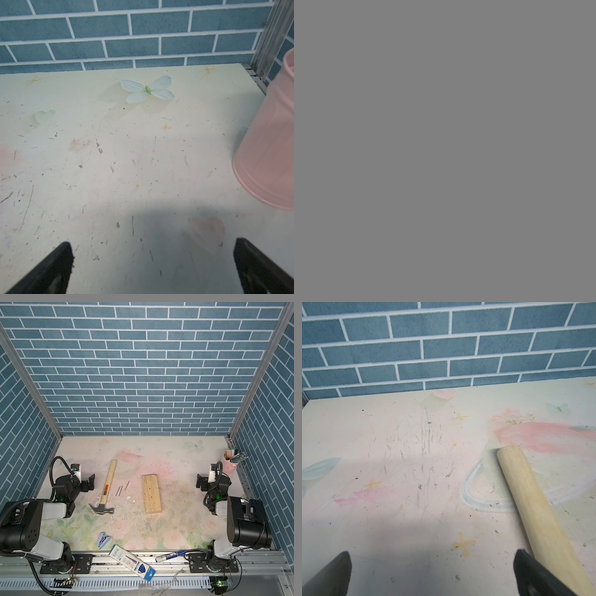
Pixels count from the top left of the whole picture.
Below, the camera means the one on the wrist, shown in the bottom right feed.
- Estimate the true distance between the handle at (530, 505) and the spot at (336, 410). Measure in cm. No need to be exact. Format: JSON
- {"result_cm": 38}
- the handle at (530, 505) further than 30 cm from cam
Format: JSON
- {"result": false}
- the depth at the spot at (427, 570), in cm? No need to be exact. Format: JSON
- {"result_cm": 15}
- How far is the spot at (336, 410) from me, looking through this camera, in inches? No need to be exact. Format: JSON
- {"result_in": 13}
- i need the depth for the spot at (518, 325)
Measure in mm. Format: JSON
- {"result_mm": 368}
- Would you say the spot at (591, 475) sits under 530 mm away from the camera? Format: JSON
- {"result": true}
